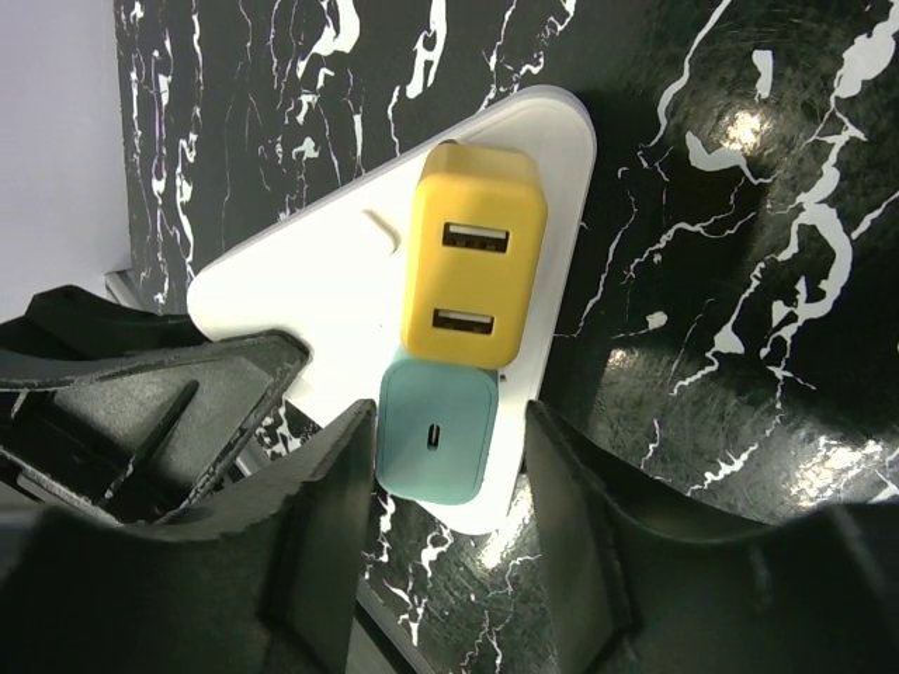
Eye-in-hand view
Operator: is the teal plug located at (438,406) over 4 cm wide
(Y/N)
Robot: N
